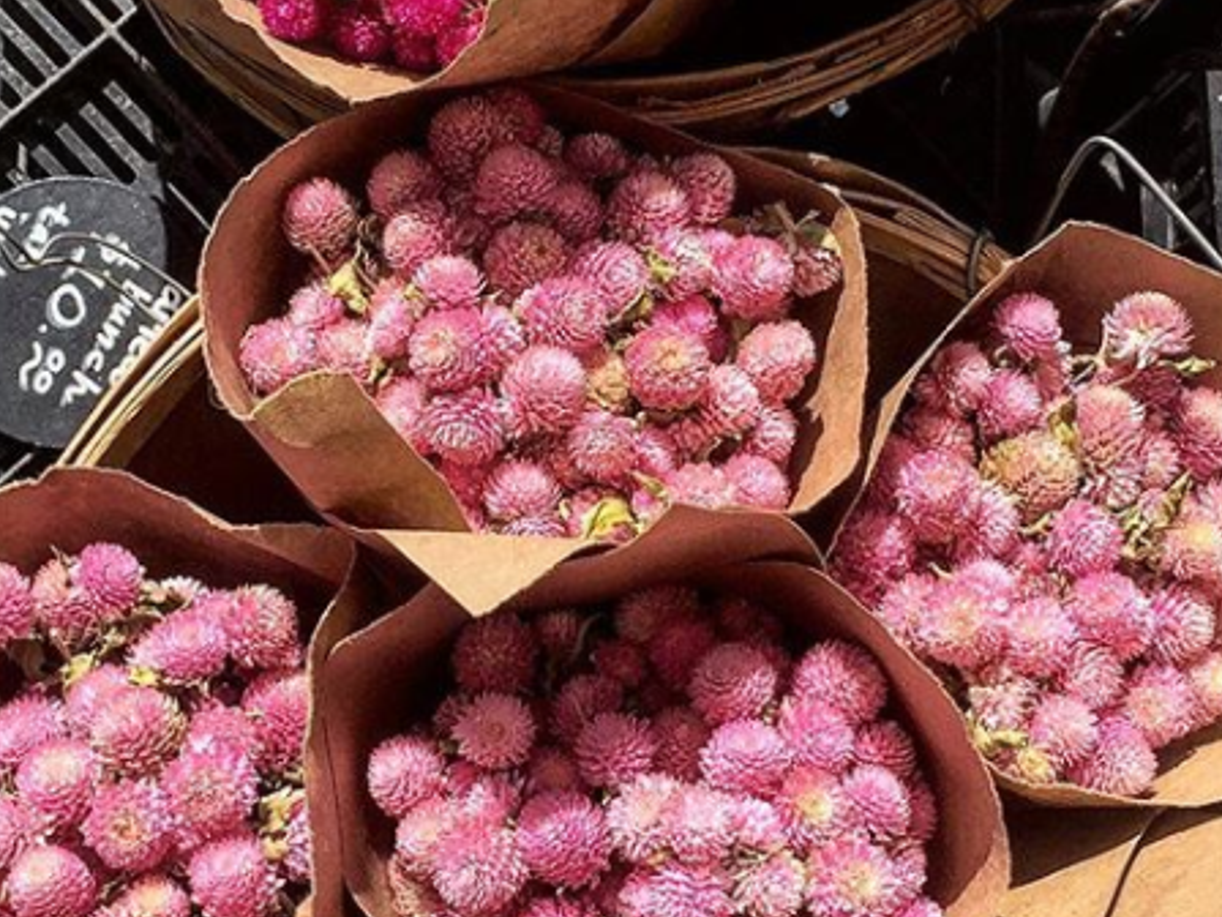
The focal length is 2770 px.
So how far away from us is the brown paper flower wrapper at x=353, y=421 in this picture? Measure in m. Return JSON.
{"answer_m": 0.641}

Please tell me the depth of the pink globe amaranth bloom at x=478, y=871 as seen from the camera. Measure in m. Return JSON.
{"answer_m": 0.649}

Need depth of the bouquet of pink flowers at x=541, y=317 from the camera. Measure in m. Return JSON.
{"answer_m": 0.682}

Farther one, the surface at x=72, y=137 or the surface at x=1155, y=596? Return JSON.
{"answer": "surface at x=72, y=137"}

